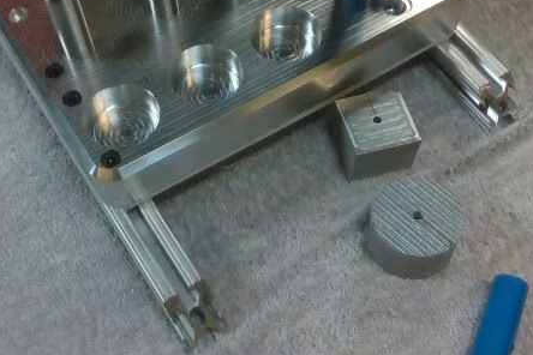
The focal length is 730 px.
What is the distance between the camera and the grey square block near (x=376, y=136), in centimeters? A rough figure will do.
Close to 41 centimeters.
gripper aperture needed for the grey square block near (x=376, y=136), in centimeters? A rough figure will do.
5 centimeters or so.
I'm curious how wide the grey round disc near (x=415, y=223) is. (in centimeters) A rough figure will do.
I'd put it at 5 centimeters.
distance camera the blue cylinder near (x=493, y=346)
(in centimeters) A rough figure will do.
That's 37 centimeters.
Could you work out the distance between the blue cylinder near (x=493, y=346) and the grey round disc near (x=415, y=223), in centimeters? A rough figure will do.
Just about 7 centimeters.
